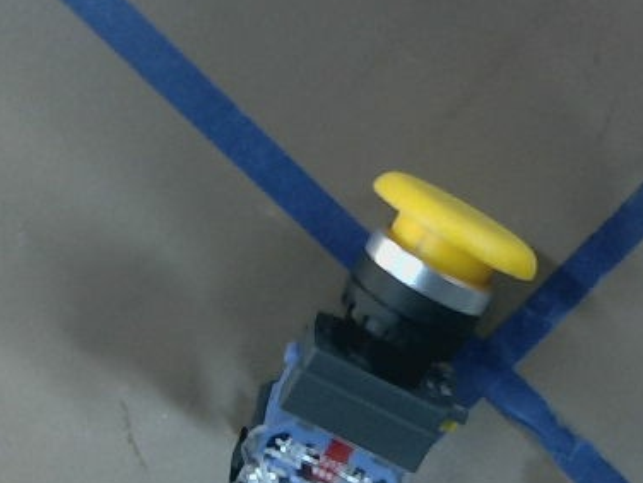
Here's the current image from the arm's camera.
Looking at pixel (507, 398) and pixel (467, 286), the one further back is pixel (507, 398).
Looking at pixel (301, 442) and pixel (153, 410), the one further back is pixel (153, 410).
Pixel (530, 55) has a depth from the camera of 18.3 centimeters.
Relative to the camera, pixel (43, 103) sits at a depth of 18.4 centimeters.
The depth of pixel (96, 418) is 19.6 centimeters.
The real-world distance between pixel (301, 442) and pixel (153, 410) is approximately 4.5 centimeters.
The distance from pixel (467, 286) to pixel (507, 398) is 4.8 centimeters.
